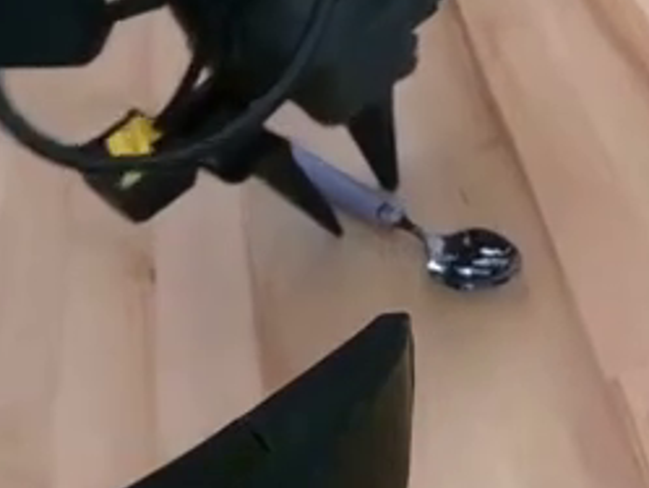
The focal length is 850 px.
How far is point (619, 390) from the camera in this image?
1.059ft

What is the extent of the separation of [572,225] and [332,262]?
0.369ft

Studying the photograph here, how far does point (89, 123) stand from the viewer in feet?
1.69

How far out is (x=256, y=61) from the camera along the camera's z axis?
0.32m

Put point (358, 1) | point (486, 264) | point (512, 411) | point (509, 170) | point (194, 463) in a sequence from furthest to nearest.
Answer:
1. point (509, 170)
2. point (486, 264)
3. point (512, 411)
4. point (358, 1)
5. point (194, 463)

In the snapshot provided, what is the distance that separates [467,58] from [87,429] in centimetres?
25.9

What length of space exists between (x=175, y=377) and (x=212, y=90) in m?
0.13

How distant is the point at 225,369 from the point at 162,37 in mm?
244

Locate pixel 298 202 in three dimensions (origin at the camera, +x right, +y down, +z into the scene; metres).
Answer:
(-0.010, -0.019, 0.387)

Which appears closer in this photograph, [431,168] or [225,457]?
[225,457]

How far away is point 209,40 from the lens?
0.32m

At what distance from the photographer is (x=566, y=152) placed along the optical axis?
39.6cm

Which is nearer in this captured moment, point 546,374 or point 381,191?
point 546,374

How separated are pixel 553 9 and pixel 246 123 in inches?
9.12

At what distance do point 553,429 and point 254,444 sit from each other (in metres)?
0.27

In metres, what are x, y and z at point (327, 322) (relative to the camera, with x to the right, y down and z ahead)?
(0.003, 0.034, 0.386)

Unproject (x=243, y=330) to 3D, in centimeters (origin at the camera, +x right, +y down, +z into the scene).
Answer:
(-3.4, 3.8, 39.8)

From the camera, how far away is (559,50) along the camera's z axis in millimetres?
434

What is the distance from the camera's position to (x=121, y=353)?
0.41m

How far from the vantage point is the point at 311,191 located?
0.39 m

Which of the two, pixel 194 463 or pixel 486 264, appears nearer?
pixel 194 463

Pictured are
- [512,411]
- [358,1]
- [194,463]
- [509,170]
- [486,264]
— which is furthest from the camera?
[509,170]

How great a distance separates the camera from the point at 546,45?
44.0 cm
